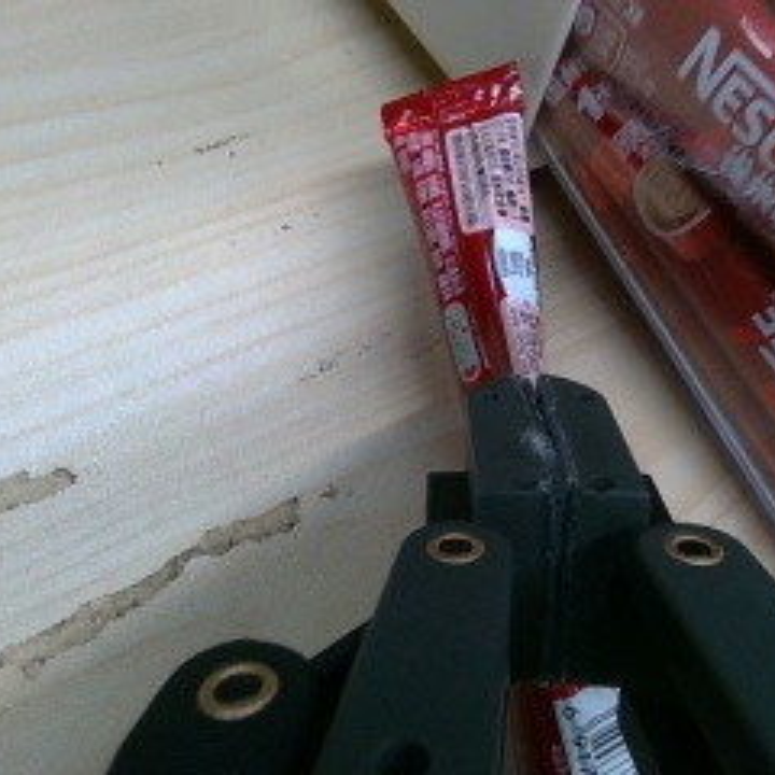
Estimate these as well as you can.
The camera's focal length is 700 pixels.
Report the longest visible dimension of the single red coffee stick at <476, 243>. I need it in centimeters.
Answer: about 4 centimeters
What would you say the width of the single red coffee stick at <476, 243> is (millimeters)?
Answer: about 17 millimeters
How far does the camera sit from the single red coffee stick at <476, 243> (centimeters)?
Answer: about 10 centimeters
